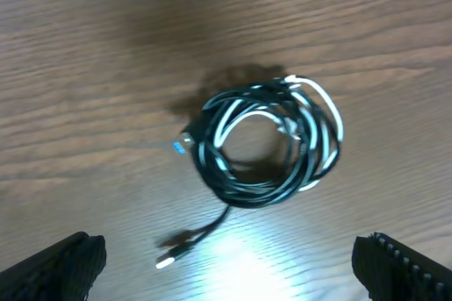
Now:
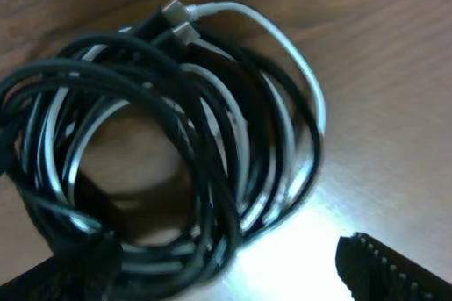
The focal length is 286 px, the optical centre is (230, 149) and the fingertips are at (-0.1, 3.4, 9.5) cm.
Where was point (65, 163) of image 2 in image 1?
[222, 135]
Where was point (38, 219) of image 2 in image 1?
[207, 159]
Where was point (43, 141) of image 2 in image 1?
[222, 121]
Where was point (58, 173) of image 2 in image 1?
[219, 139]
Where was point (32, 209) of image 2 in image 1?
[207, 153]
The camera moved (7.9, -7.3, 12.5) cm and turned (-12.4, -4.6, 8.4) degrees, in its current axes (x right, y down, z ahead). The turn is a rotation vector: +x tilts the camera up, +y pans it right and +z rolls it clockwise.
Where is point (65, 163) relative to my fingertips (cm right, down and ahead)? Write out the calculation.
Match in image 1: (222, 135)
Lens distortion: small
Without the rotation = (222, 135) rotated by (12.4, 4.6, -8.4) degrees = (238, 71)
Disparity in x = 238 - 65 = 173 px
Pixels from centre = 238 - 230 = 8 px
Depth = (focal length × move right - pixels from centre × move ahead) / disparity = (286 × 7.9 - 8 × 12.5) / 173 = (2259.4 - 100) / 173 = 2159.4 / 173 = 12.5 cm
Right of the camera = (x - centre x) × depth / focal length = (65 - 230) × 12.5 / 286 = -7.2 cm
Down from the camera = (y - centre y) × depth / focal length = (163 - 149) × 12.5 / 286 = 0.6 cm
Offset = (right, down, depth) - fingertips = (-7.2, 0.6, 12.5) - (-0.1, 3.4, 9.5) = (-7.1, -2.8, 3.0) cm
Is that point where the fingertips would close? no
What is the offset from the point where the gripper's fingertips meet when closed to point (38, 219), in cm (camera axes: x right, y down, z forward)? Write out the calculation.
Match in image 1: (207, 159)
Lens distortion: small
Without the rotation = (207, 159) rotated by (12.4, 4.6, -8.4) degrees = (227, 98)
Disparity in x = 227 - 38 = 189 px
Pixels from centre = 227 - 230 = -3 px
Depth = (focal length × move right - pixels from centre × move ahead) / disparity = (286 × 7.9 - (-3) × 12.5) / 189 = (2259.4 - (-37.5)) / 189 = 2296.9 / 189 = 12.2 cm
Right of the camera = (x - centre x) × depth / focal length = (38 - 230) × 12.2 / 286 = -8.2 cm
Down from the camera = (y - centre y) × depth / focal length = (219 - 149) × 12.2 / 286 = 3.0 cm
Offset = (right, down, depth) - fingertips = (-8.2, 3.0, 12.2) - (-0.1, 3.4, 9.5) = (-8.1, -0.4, 2.7) cm
Is that point where the fingertips would close? no
